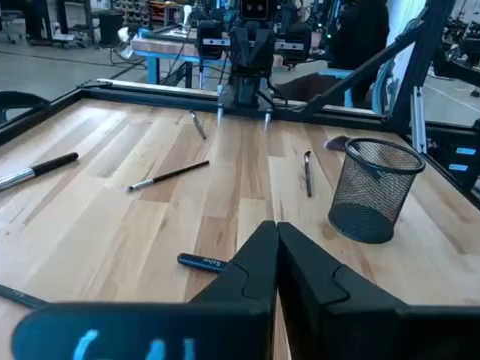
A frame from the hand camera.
1. Were the silver ferrule at 23,175 moved across to the gripper's other side, would it appear left of the gripper in the image?
no
2. Shifting the gripper to the camera's right: is that moving closer to the silver ferrule at 23,175?
no
